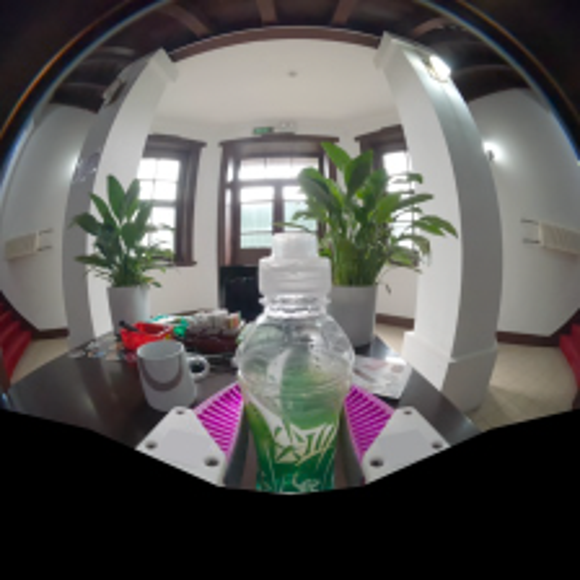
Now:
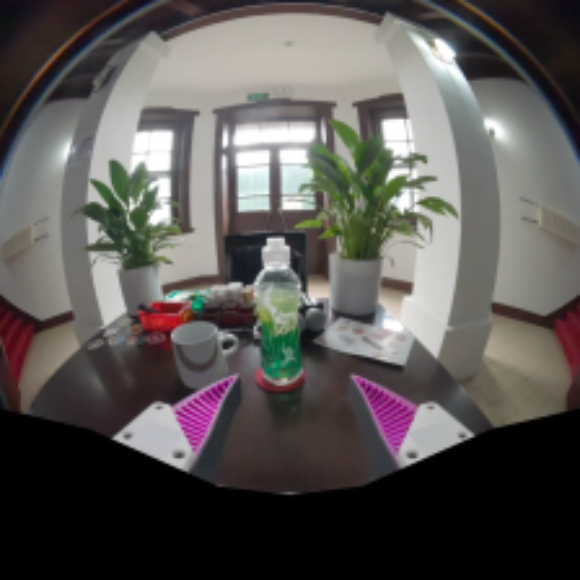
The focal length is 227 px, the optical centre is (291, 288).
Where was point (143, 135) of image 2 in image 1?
[150, 162]
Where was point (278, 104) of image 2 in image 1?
[282, 139]
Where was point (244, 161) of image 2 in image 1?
[248, 197]
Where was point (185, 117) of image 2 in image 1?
[191, 148]
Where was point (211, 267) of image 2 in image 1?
[211, 302]
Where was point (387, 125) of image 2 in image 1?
[388, 159]
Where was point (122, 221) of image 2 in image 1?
[115, 238]
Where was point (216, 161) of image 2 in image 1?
[220, 195]
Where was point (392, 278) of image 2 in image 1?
[392, 314]
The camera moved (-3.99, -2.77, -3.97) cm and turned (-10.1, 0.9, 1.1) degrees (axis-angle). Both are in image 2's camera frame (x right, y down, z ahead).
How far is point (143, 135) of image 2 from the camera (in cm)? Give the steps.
In image 1: (150, 162)
Lens distortion: too large to triangulate
Estimated depth ≈ 232.7 cm
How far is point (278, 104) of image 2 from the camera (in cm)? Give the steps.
In image 1: (282, 139)
Lens distortion: too large to triangulate
Estimated depth ≈ 273.2 cm
